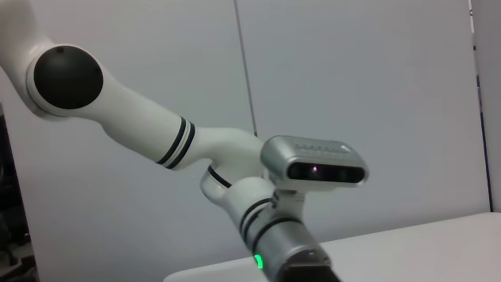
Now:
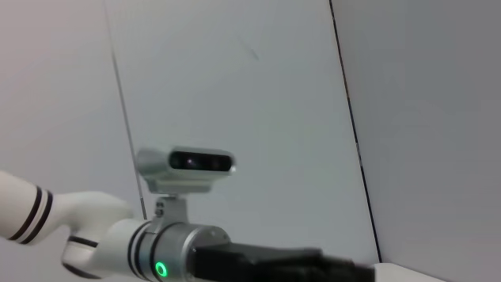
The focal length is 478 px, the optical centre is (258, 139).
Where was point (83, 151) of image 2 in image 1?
[204, 85]
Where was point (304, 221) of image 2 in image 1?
[412, 165]
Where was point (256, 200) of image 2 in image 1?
[363, 140]
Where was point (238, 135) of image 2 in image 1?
[350, 75]
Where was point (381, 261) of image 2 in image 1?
[492, 210]
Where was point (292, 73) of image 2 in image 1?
[413, 10]
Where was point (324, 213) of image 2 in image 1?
[434, 159]
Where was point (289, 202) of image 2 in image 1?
[398, 145]
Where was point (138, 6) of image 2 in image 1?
out of view
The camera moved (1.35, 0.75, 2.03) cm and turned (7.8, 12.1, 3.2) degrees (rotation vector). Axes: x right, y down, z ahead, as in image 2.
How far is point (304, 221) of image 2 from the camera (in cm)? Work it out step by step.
In image 1: (412, 165)
Lens distortion: small
Corrected for the turn = (412, 165) rotated by (-7.8, -12.1, -3.2) degrees = (311, 223)
Shift in x = 311 − 304 = 7 px, too small to triangulate
Depth ≈ 88.9 cm
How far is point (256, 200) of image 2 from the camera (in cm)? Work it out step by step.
In image 1: (363, 140)
Lens distortion: small
Corrected for the turn = (363, 140) rotated by (-7.8, -12.1, -3.2) degrees = (262, 202)
Shift in x = 262 − 256 = 6 px, too small to triangulate
Depth ≈ 85.9 cm
